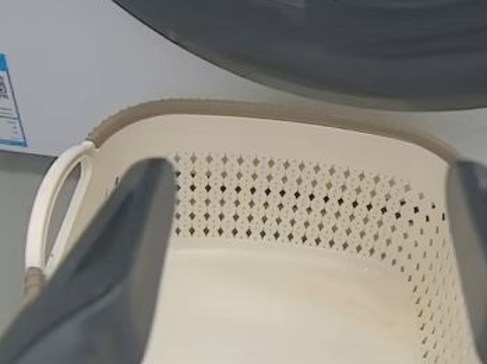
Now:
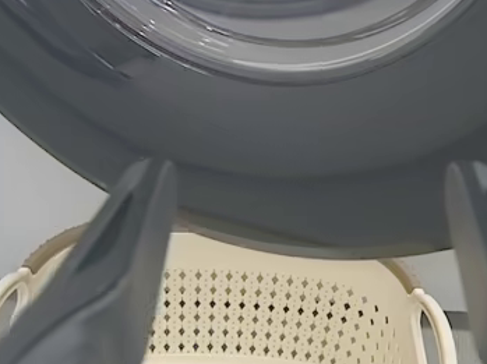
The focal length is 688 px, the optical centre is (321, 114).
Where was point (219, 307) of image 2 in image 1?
[275, 194]
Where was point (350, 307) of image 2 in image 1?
[406, 202]
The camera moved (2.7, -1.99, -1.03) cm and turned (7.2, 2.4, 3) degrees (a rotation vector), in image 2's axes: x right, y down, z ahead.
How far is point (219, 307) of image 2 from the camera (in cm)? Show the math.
Same point in image 1: (275, 194)
Lens distortion: small
Corrected for the turn = (275, 194) rotated by (-7.2, -2.4, -3) degrees = (251, 287)
Parallax in x = 251 - 219 = 32 px
Pixels from centre = 251 - 321 = -70 px
Depth = (focal length * move right - pixels from centre * move ahead) / parallax = (688 * 2.7 - (-70) * (-1.03)) / 32 = (1857.6 - 72.1) / 32 = 1785.5 / 32 = 55.8 cm
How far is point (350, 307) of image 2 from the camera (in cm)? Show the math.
Same point in image 1: (406, 202)
Lens distortion: small
Corrected for the turn = (406, 202) rotated by (-7.2, -2.4, -3) degrees = (385, 287)
Parallax in x = 385 - 350 = 35 px
Pixels from centre = 385 - 321 = 64 px
Depth = (focal length * move right - pixels from centre * move ahead) / parallax = (688 * 2.7 - 64 * (-1.03)) / 35 = (1857.6 - (-65.92)) / 35 = 1923.52 / 35 = 55.0 cm
